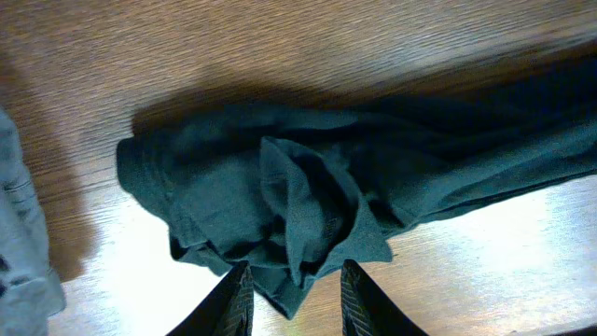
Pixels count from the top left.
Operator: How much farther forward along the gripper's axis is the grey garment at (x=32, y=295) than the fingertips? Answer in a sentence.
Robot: Counting only the direction the gripper points, the grey garment at (x=32, y=295) is ahead of the jaw tips by 5.9 centimeters.
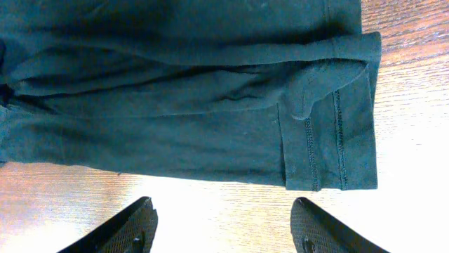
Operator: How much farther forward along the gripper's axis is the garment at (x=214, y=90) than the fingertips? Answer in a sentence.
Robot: Counting only the direction the gripper points, the garment at (x=214, y=90) is ahead of the jaw tips by 12.0 centimeters.
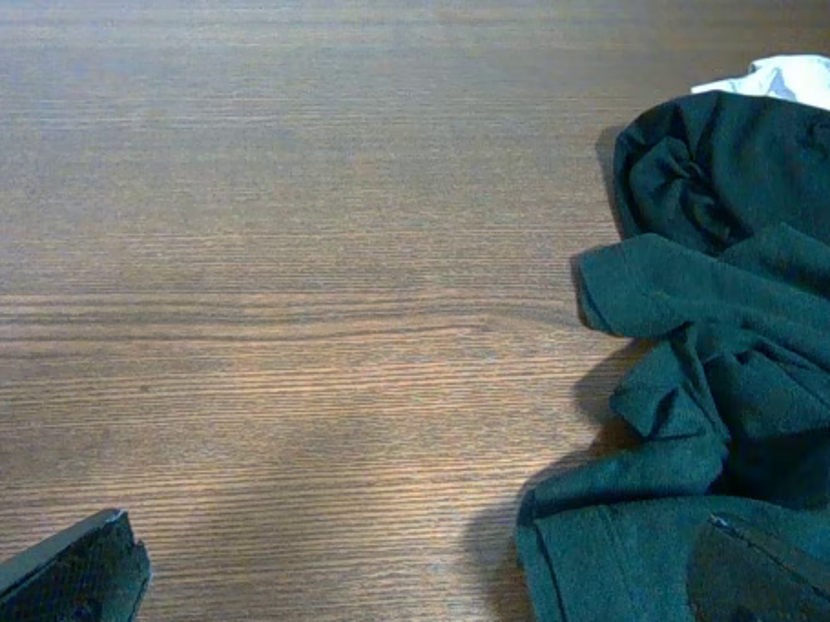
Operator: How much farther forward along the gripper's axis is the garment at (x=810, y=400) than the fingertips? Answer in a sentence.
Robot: Counting only the direction the gripper points, the garment at (x=810, y=400) is ahead of the jaw tips by 11.8 centimeters.
